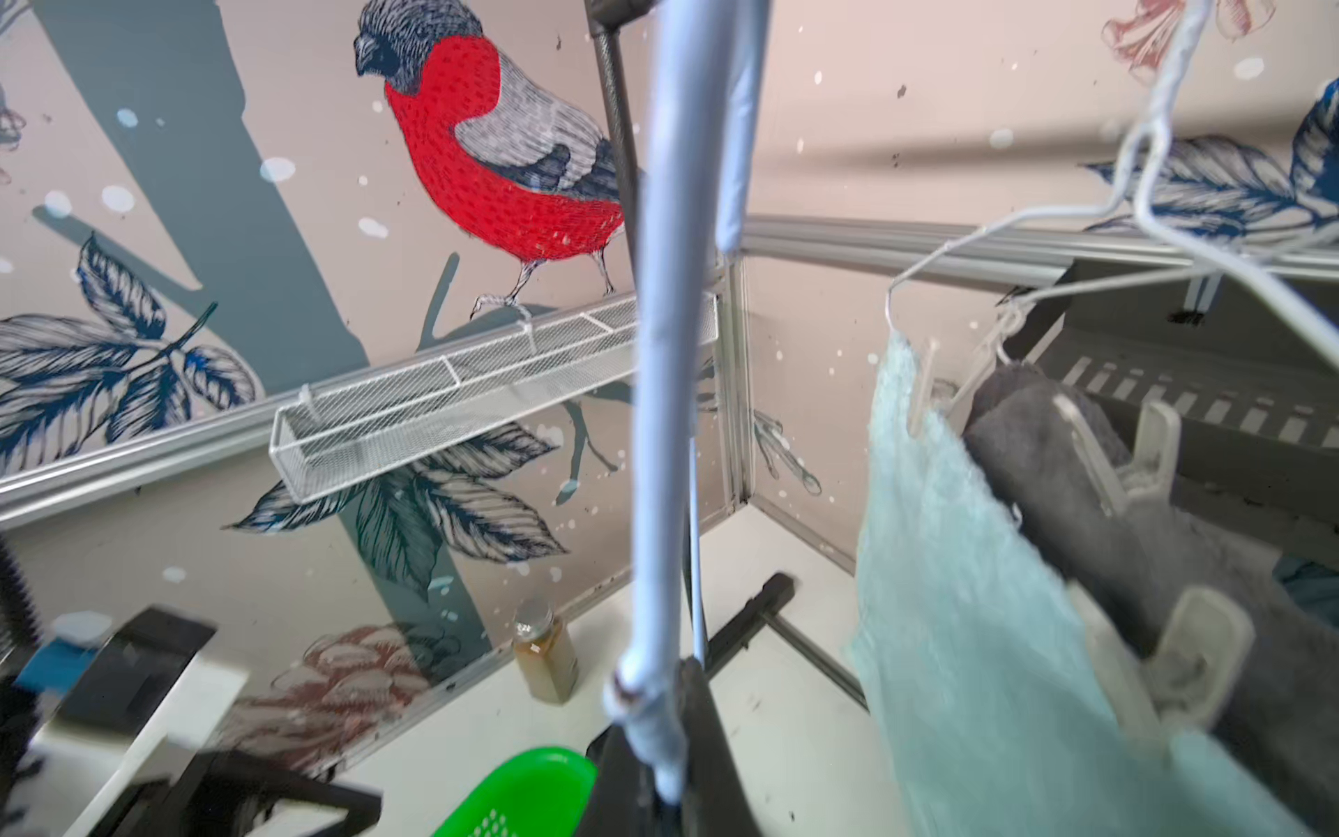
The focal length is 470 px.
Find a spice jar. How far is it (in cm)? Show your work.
Position in the image: (541, 643)
Edge pixels: (527, 599), (561, 703)
Size in the image = √((561 − 527)² + (703 − 599)²) = 109 px
Physical size ≈ 12.2 cm
Depth = focal length × physical size ÷ size in the image = 470 × 12.2 ÷ 109 = 52.6 cm
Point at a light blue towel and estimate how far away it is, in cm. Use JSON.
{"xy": [987, 702], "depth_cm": 21.0}
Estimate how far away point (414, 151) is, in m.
0.447
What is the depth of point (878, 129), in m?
0.461
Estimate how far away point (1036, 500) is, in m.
0.239
